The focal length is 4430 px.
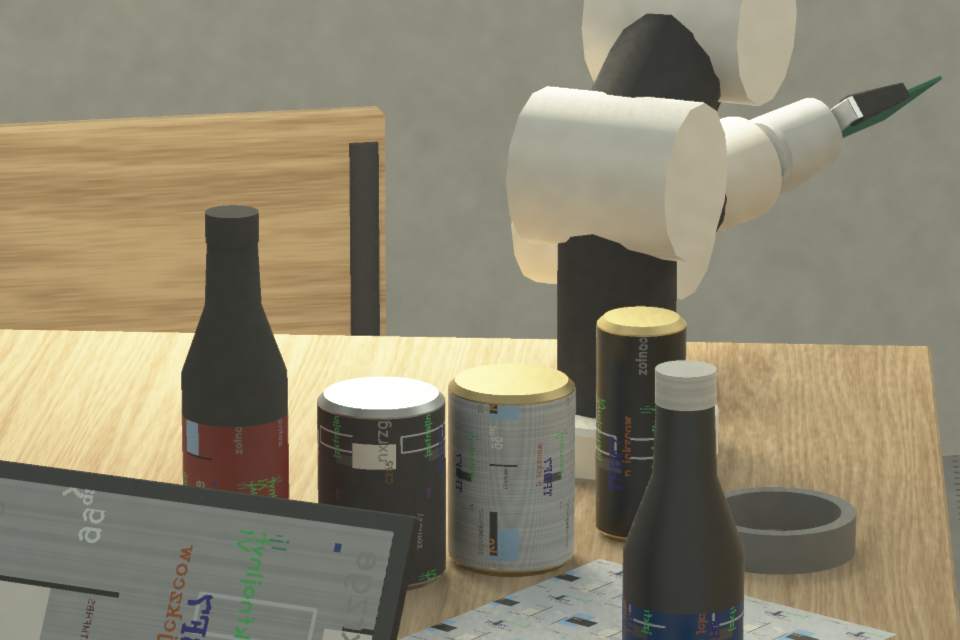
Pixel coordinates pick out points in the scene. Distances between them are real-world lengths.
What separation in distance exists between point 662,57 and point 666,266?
0.132m

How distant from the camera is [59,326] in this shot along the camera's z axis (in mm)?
4104

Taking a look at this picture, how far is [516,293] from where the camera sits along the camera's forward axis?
575.4 centimetres

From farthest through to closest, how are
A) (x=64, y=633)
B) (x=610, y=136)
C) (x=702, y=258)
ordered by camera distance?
1. (x=702, y=258)
2. (x=610, y=136)
3. (x=64, y=633)

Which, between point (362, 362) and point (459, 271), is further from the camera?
point (459, 271)

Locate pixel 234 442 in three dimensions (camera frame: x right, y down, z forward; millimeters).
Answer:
(-137, 68, 2465)

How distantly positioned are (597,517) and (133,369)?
47.2cm

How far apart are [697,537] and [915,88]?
1.020m

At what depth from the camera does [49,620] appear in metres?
2.136

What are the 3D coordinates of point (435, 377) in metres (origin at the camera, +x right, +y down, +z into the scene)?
(-0.030, 0.039, 2.972)

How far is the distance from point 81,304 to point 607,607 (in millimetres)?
1656

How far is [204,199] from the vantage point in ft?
13.459

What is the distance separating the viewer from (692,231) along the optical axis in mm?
2732

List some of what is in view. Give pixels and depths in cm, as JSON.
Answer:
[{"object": "can", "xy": [629, 407], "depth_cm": 260.3}]

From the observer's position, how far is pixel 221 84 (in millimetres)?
5597

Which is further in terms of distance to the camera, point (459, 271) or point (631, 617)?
point (459, 271)

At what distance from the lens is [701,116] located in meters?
2.724

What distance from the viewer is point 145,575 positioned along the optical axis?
212.4 centimetres
